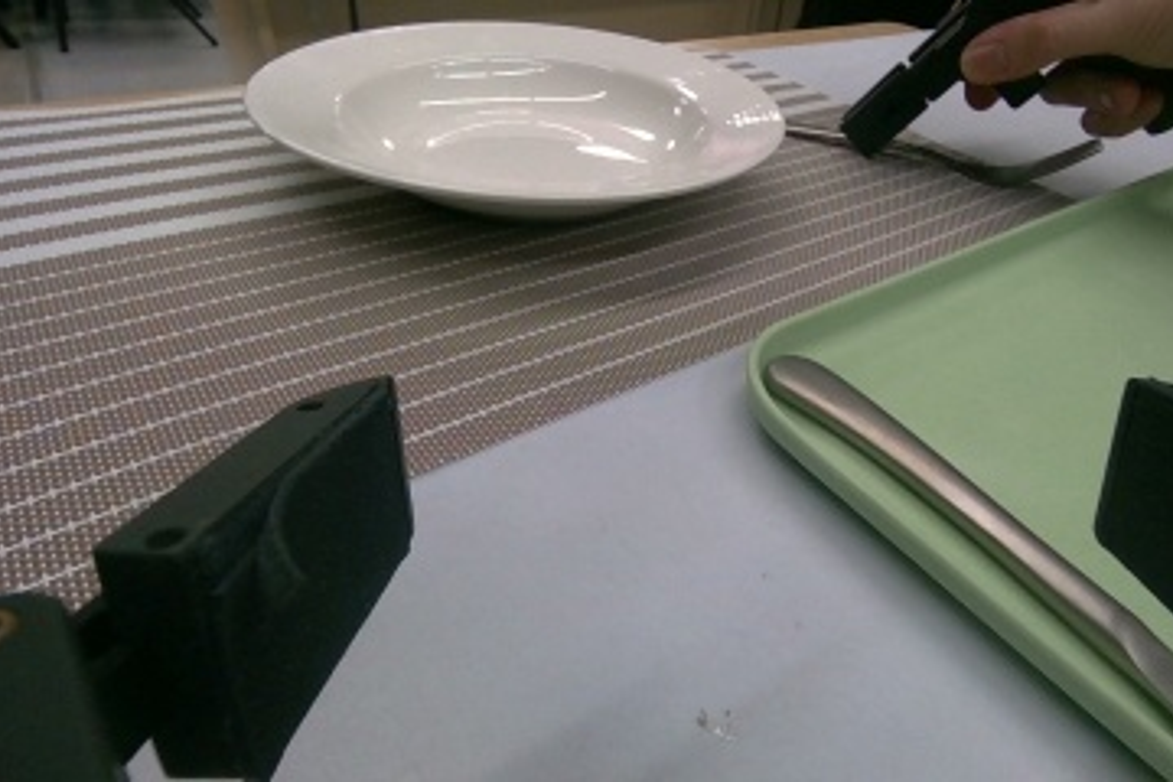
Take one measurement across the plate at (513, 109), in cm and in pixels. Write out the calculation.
True span ≈ 19.9 cm
Edges: (252, 120), (783, 120)
Apparent span = 783 - 252 = 531 px
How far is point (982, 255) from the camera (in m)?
0.274
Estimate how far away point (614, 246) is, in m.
0.269
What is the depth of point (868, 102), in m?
0.354
